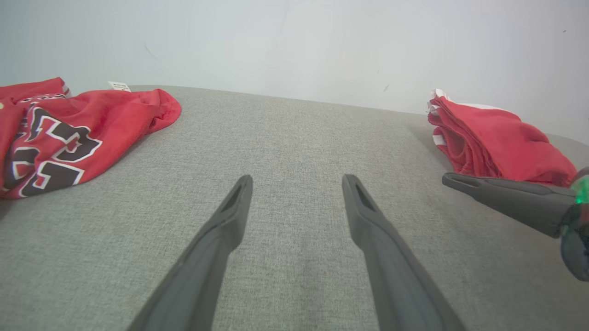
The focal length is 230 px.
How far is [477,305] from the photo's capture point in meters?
0.158

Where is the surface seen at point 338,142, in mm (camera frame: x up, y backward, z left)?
(44, -287, -55)

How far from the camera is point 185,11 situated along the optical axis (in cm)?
48.2

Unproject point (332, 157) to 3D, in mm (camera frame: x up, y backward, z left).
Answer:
(22, -259, -42)

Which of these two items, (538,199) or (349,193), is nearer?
(349,193)

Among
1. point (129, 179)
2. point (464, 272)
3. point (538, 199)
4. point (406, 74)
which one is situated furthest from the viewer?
point (406, 74)

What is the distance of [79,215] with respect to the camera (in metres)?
0.175

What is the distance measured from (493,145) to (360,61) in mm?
398

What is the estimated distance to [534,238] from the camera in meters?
0.204

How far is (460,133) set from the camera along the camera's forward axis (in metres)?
0.260

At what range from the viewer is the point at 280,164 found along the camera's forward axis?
0.241 meters

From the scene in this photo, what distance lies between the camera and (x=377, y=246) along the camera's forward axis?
0.239 feet

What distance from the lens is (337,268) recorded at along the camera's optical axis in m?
0.166

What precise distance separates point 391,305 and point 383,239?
2.0 centimetres

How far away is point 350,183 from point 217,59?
1.866ft

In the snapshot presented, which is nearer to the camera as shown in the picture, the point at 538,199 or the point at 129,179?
the point at 538,199

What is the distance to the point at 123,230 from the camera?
0.170 meters

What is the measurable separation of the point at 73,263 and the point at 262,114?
0.265 metres

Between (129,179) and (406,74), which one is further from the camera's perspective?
(406,74)

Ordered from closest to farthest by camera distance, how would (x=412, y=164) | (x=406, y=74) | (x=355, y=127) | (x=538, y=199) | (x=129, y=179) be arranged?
(x=538, y=199) → (x=129, y=179) → (x=412, y=164) → (x=355, y=127) → (x=406, y=74)

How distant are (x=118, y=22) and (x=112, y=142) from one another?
1.569 feet

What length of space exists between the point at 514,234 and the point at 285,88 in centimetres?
52.7

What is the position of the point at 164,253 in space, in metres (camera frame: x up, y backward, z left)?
(-0.057, -0.161, 0.096)
